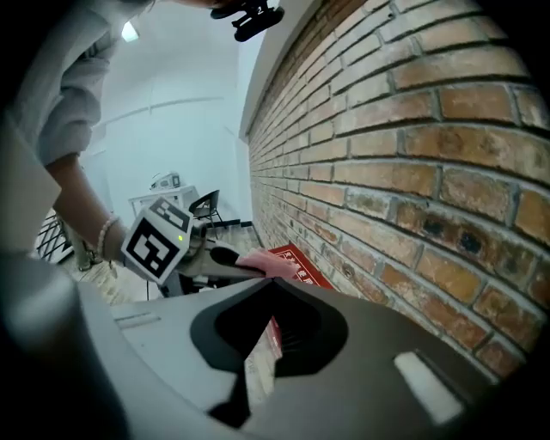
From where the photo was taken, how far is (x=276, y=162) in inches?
29.23

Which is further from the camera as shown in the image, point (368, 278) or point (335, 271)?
point (335, 271)

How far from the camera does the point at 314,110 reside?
34.2cm

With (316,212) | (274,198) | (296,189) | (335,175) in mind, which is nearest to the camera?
(335,175)

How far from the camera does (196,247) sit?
0.159 meters

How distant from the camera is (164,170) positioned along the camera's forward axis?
64.16 inches

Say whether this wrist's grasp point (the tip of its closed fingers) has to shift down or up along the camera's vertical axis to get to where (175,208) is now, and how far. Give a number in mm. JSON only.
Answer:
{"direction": "up", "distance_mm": 65}

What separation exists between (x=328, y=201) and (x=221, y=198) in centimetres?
197.7

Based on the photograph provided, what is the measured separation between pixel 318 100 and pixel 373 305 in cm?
49.0

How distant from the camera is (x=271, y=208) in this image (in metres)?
0.970

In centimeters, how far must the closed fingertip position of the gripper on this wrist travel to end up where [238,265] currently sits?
9.9

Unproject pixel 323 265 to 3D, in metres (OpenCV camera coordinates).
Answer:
(0.165, 0.168, 0.414)

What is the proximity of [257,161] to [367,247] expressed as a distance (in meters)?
1.267

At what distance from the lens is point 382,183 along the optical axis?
0.199m

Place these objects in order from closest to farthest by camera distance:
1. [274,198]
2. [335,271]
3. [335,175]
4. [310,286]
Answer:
[310,286]
[335,175]
[335,271]
[274,198]

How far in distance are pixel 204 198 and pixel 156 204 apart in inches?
64.58

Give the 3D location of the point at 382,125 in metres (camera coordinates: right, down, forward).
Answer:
(0.199, -0.170, 0.168)

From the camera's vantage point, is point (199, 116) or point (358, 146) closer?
point (358, 146)

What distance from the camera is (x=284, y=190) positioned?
0.683 metres

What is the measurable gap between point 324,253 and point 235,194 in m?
1.903

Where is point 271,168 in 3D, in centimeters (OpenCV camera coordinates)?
(-2.8, -33.1, 86.1)

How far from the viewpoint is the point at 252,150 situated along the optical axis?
1.526 metres

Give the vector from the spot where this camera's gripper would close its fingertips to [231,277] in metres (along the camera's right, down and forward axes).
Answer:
(-0.052, 0.029, 0.056)

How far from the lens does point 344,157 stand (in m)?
0.279

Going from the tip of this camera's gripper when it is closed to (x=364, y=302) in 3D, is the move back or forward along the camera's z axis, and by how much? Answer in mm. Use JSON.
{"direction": "back", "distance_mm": 46}

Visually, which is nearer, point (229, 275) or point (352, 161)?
point (229, 275)

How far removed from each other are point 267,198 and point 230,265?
34.43 inches
